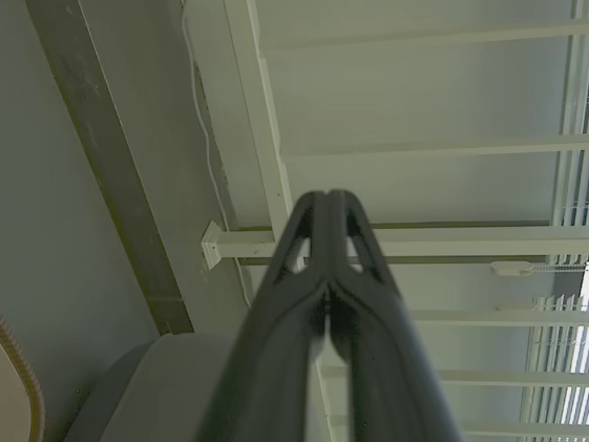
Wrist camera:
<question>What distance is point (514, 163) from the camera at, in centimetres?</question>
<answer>101.5</answer>
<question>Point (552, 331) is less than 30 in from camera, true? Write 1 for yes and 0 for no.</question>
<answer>0</answer>
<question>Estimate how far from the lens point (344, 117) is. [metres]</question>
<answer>1.054</answer>
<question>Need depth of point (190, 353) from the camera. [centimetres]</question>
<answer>73.2</answer>
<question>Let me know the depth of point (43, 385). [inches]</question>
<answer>26.8</answer>
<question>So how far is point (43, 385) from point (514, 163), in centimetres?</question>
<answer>89.6</answer>
